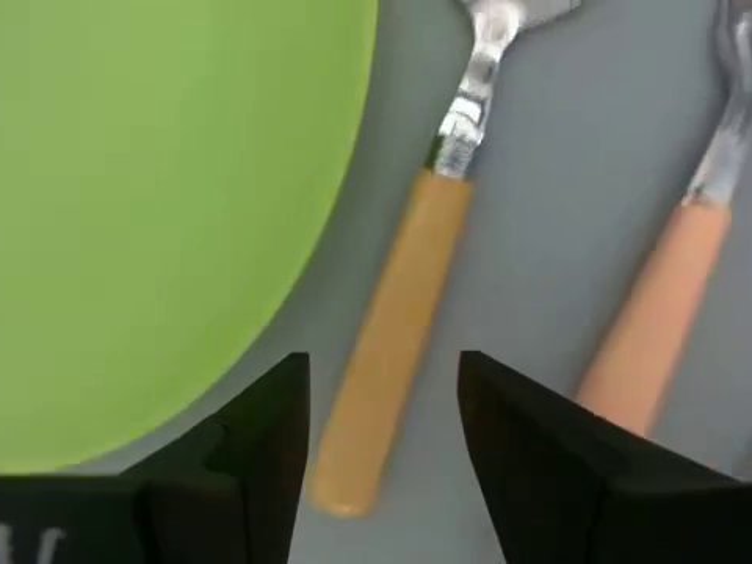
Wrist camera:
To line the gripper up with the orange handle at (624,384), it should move 6 centimetres right and 1 centimetre down.
